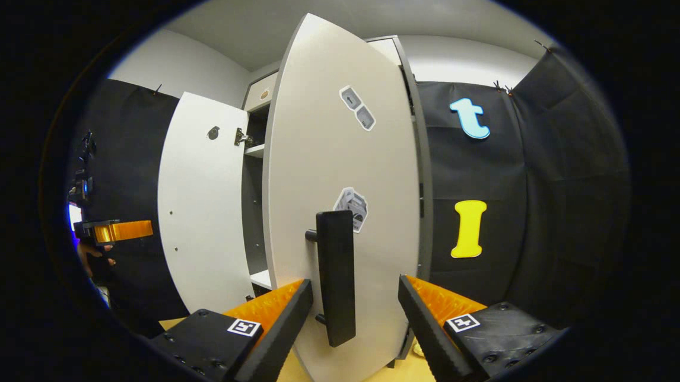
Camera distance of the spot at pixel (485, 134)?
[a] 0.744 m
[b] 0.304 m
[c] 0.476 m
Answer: [a]
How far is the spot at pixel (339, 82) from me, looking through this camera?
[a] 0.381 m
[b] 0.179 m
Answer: [b]
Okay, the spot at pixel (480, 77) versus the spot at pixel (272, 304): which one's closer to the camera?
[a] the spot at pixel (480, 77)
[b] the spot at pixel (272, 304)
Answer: [b]
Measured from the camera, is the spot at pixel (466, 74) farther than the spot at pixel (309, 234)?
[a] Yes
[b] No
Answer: [a]
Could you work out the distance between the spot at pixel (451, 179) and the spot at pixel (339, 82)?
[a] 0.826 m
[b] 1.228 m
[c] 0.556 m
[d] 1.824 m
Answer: [a]
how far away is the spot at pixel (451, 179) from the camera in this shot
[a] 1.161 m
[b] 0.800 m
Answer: [b]
